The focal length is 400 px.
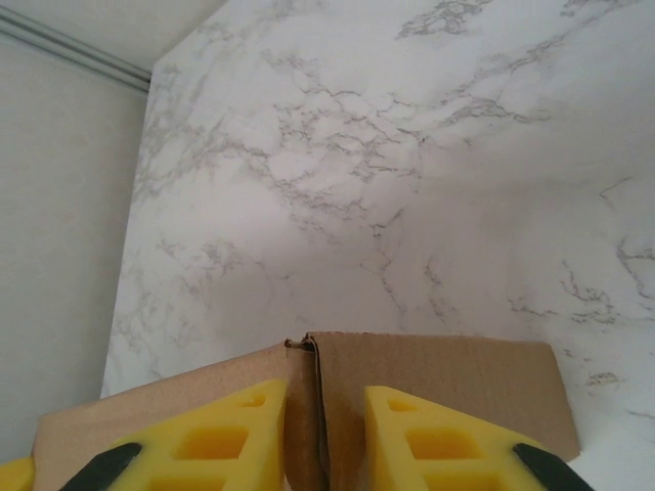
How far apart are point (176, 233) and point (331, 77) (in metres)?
0.302

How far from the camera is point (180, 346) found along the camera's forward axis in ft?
1.569

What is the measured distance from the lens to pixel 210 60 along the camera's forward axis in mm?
539

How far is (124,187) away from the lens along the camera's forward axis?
0.741 metres

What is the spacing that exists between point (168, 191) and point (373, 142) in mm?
378

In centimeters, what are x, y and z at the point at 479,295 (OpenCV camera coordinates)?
(8.6, 2.6, 22.8)

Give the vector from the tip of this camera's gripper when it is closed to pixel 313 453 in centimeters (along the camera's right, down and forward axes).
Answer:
(-0.4, 0.8, -0.8)

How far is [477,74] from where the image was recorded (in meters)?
0.249

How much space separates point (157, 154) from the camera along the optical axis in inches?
24.79

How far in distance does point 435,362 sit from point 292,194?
262 millimetres

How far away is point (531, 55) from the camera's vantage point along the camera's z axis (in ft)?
0.744

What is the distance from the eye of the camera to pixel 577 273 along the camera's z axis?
19.5 cm

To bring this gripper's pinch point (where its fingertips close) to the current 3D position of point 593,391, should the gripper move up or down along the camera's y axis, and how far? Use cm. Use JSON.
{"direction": "down", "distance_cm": 2.9}

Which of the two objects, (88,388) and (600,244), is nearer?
(600,244)

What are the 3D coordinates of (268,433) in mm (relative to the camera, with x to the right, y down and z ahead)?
(-10, 31, 68)

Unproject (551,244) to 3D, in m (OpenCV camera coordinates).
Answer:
(0.115, -0.002, 0.205)

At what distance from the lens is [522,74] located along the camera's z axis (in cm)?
22.9

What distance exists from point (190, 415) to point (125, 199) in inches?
29.96

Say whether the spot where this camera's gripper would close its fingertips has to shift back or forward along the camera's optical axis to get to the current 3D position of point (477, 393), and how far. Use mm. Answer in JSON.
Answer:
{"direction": "forward", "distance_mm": 42}

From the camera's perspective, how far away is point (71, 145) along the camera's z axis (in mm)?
683

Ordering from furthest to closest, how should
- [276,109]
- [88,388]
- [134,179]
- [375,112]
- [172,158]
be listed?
1. [134,179]
2. [88,388]
3. [172,158]
4. [276,109]
5. [375,112]

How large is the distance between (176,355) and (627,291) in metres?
0.453

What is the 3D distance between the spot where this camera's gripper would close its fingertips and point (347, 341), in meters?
0.017

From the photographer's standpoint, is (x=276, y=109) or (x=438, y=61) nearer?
(x=438, y=61)

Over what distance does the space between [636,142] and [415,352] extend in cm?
15.5

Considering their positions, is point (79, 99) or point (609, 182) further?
point (79, 99)

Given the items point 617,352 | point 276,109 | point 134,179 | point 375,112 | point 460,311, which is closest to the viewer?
point 617,352
